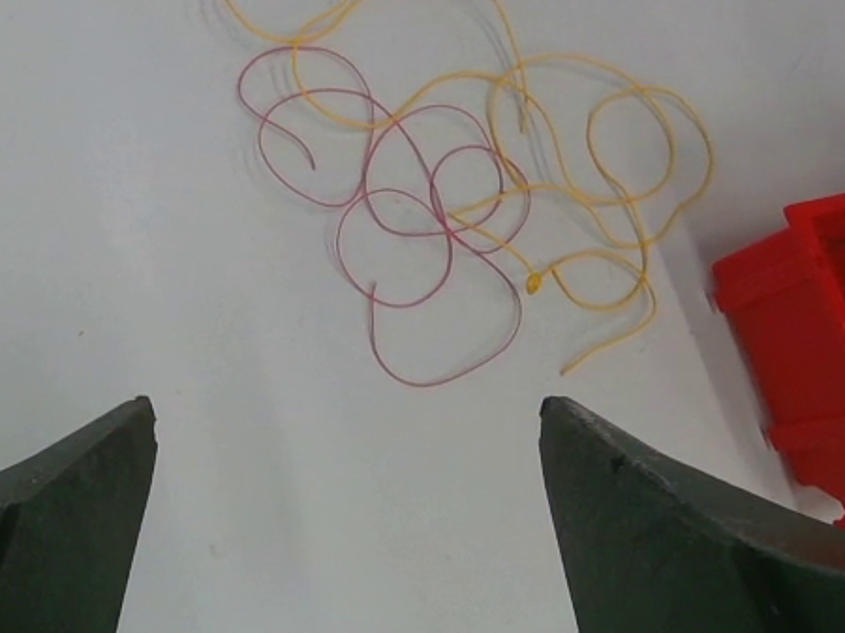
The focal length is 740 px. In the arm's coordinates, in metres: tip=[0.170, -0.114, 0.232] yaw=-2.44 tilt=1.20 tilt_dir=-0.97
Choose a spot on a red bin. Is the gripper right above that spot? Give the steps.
Red bin: pixel (832, 303)
Spot straight below the gripper: (240, 499)
Error right in the image ≈ 0.303 m
Error up in the image ≈ 0.098 m
Image right, in the arm's axes = (cos(yaw), sin(yaw)) = (cos(-2.44), sin(-2.44)) = (-0.764, -0.645)
Image up, in the arm's axes = (-sin(yaw), cos(yaw)) = (0.645, -0.764)
Move = error right × image right + error up × image up = 0.303 × (-0.764, -0.645) + 0.098 × (0.645, -0.764) = (-0.168, -0.270) m
Goal = tip + move = (0.170, -0.114) + (-0.168, -0.270) = (0.002, -0.384) m
Distance to move = √((-0.168)² + (-0.270)²) = 0.318 m
Lined up (within 0.02 m)? 0.318 ≥ 0.02, so no
